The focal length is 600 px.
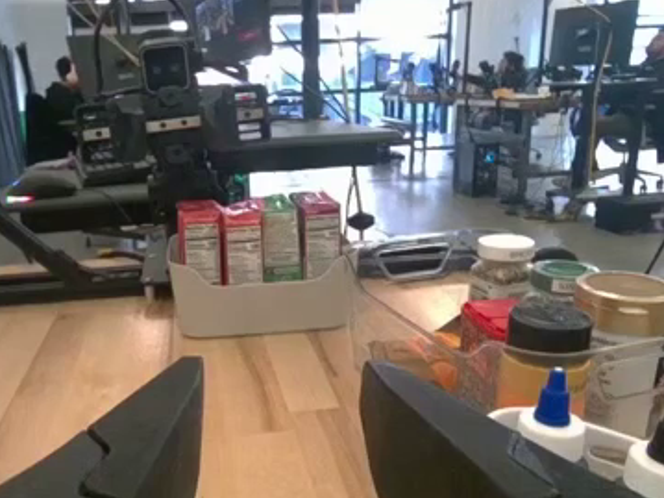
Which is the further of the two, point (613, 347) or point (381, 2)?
point (381, 2)

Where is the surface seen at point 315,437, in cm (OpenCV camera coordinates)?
(-1.3, 13.9, 43.9)

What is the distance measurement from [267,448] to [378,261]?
16.68 inches

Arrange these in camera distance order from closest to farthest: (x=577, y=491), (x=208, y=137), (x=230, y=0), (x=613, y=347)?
(x=577, y=491) → (x=613, y=347) → (x=208, y=137) → (x=230, y=0)

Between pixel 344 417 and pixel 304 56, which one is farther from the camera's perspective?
pixel 304 56

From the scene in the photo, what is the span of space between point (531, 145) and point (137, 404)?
4869 mm

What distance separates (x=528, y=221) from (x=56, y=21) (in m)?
3.953

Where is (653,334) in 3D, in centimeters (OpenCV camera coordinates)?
(19.1, 5.2, 39.3)

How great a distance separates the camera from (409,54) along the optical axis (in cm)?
481.0

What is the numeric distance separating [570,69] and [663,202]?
102.5 centimetres

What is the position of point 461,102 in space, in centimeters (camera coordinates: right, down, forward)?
(94.8, -109.8, 480.5)

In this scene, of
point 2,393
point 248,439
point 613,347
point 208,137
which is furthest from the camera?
point 208,137

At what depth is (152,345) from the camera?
0.586 metres

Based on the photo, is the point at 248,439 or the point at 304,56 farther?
the point at 304,56

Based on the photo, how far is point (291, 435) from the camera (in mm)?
440

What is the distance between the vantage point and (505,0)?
4.808 meters

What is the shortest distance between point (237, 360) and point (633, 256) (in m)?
3.491

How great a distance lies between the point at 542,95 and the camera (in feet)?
14.702

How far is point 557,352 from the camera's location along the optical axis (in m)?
0.354

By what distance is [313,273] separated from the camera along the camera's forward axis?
2.131ft

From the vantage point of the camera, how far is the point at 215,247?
0.611 metres

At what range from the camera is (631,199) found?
4137 millimetres

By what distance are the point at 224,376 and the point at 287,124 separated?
954 mm
